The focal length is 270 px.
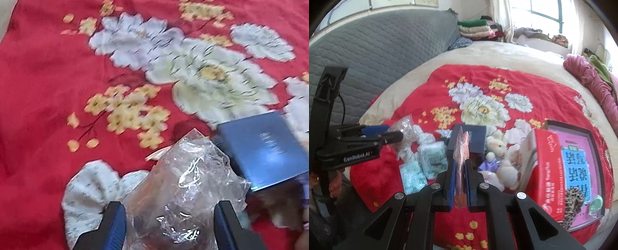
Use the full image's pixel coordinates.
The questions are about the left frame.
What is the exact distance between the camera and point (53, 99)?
0.311 m

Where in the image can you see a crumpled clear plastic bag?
(183, 206)

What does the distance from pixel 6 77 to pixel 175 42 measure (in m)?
0.253

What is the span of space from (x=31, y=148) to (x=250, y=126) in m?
0.223

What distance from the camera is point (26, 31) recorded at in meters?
0.405

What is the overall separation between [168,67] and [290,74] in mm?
189

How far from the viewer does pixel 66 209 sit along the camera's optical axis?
213 mm

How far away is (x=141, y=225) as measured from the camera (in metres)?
0.117

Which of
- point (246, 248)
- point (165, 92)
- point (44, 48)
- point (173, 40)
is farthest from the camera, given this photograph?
point (173, 40)

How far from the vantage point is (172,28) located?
0.434 m

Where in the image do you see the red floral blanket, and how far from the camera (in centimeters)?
(32, 77), 33.4 centimeters

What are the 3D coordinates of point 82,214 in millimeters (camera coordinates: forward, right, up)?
(216, -61, -75)

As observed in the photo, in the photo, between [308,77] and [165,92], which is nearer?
[165,92]

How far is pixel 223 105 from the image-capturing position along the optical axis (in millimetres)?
329

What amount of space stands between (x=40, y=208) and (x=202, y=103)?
21.8 cm

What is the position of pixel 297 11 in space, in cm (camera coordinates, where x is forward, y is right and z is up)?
(52.2, 31.9, 26.4)

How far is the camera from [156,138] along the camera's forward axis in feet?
0.960

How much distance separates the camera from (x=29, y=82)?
0.327 metres

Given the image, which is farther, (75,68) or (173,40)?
(173,40)
